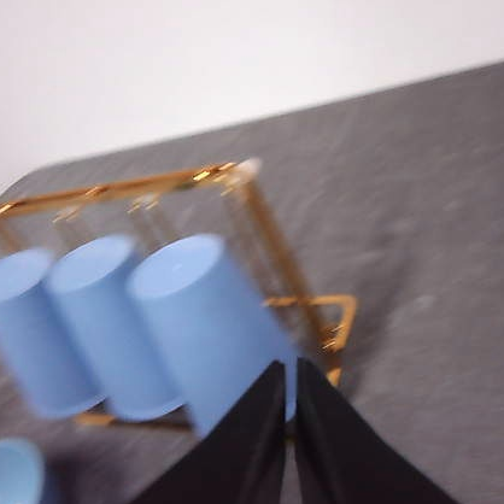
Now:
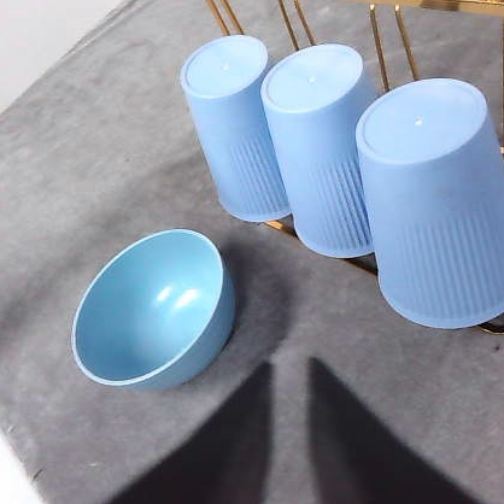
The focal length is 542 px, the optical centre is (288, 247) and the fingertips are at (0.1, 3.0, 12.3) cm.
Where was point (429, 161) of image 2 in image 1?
[189, 285]
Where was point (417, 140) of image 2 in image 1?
[178, 276]
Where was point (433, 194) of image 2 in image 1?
[203, 312]
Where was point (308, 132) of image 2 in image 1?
[97, 302]
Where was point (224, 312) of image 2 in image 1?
out of view
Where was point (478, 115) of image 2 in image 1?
[217, 248]
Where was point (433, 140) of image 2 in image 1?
[189, 272]
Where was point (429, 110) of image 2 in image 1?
[184, 256]
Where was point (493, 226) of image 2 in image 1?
[262, 332]
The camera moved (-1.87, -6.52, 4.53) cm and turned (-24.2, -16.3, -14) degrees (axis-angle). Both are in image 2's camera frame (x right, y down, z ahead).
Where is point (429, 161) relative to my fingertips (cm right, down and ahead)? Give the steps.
Same point in image 1: (189, 285)
Lens distortion: small
Without the rotation = (189, 285) rotated by (24.2, 16.3, 14) degrees = (367, 42)
Disparity in y = 42 − 161 = -119 px
Pixels from centre = 42 − 247 = -205 px
Depth = (focal length × move down − pixels from centre × move ahead) / disparity = (542 × (-6.52) − (-205) × 4.53) / (-119) = (-3533.84 − (-928.65)) / (-119) = -2605.19 / (-119) = 21.9 cm
Right of the camera = (x − centre x) × depth / focal length = (429 − 288) × 21.9 / 542 = 5.7 cm
Down from the camera = (y − centre y) × depth / focal length = (161 − 247) × 21.9 / 542 = -3.5 cm
From the fingertips = (right, down, depth) − fingertips = (5.7, -3.5, 21.9) − (0.1, 3.0, 12.3) = (5.6, -6.5, 9.6) cm
If I closed now, would that point be between the fingertips? no
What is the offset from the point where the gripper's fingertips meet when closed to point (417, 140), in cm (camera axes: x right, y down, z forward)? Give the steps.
Same point in image 1: (178, 276)
Lens distortion: small
Without the rotation = (178, 276) rotated by (24.2, 16.3, 14) degrees = (358, 29)
Disparity in y = 29 − 140 = -111 px
Pixels from centre = 29 − 247 = -218 px
Depth = (focal length × move down − pixels from centre × move ahead) / disparity = (542 × (-6.52) − (-218) × 4.53) / (-111) = (-3533.84 − (-987.54)) / (-111) = -2546.3 / (-111) = 22.9 cm
Right of the camera = (x − centre x) × depth / focal length = (417 − 288) × 22.9 / 542 = 5.5 cm
Down from the camera = (y − centre y) × depth / focal length = (140 − 247) × 22.9 / 542 = -4.5 cm
From the fingertips = (right, down, depth) − fingertips = (5.5, -4.5, 22.9) − (0.1, 3.0, 12.3) = (5.4, -7.5, 10.6) cm
If I closed now, would that point be between the fingertips? no
